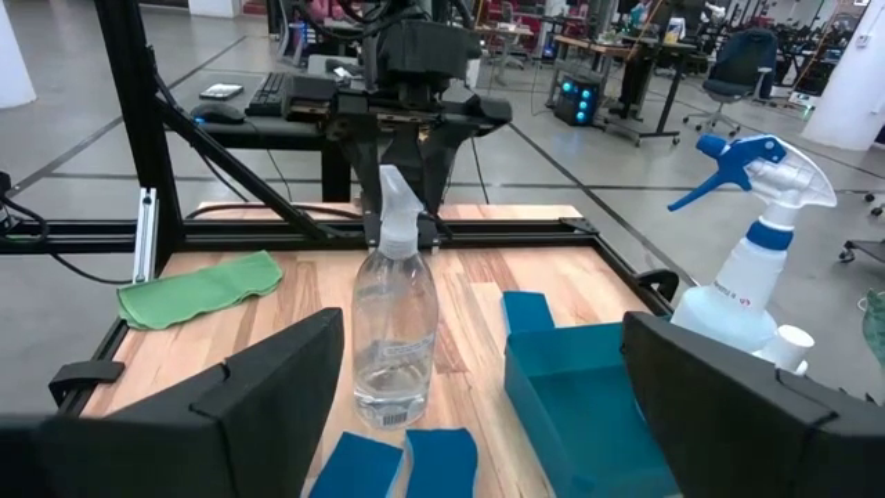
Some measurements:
Which way should the gripper move sideways to back away from the bottle at (764, 165), right or left, from the camera's view?
Options: right | left
Answer:
left
With left and right reversed by mistake, which of the bottle at (764, 165) or the blue sponge at (444, 447) would be picked as 'the one on the left'?
Options: the blue sponge | the bottle
Answer:
the bottle
Using the usual image convention with the origin at the top-left corner, which has a greater row index: the blue sponge at (444, 447) or the bottle at (764, 165)?
Options: the blue sponge | the bottle
Answer:
the blue sponge
